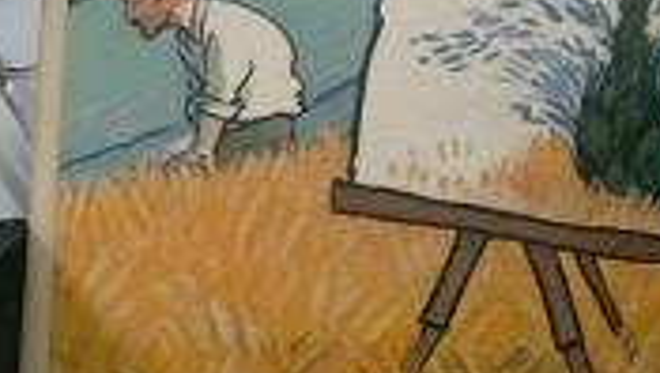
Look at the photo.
Does point (81, 171) lie beyond 8 inches of the camera? (yes/no)
Answer:
no
How much distance lies between point (81, 171) and point (458, 239), point to point? [inches]
Answer:
approximately 1.6 inches
camera to point (205, 212) distance pls
[inches]
Answer:
approximately 3.3 inches
How far back from the lens is point (458, 239)? [inches]
Answer:
approximately 3.3 inches
Tell me the distance from the viewpoint to point (462, 24). [inches]
Answer:
approximately 3.5 inches
depth of point (526, 13)
[inches]
Answer:
approximately 3.5 inches
How far away from the viewer does point (480, 141) sit? [inches]
Answer:
approximately 3.4 inches
